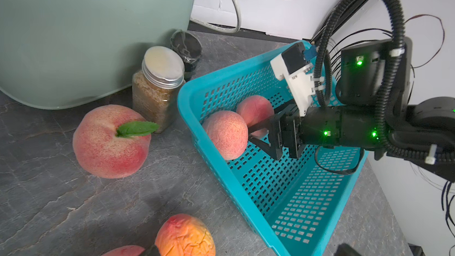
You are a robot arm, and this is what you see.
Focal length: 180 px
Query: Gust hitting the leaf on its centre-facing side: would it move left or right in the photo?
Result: left
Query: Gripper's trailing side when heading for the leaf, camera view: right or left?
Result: right
